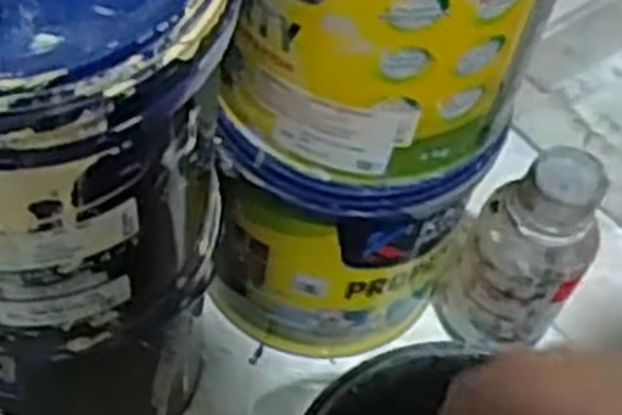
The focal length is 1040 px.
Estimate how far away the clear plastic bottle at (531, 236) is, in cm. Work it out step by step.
Edge pixels: (592, 155), (462, 344)
True span ≈ 14.9 cm
Span in pixels = √((592 - 462)² + (344 - 155)²) = 229 px
Depth = focal length × true span / span in pixels = 1040 × 14.9 / 229 = 67.7 cm
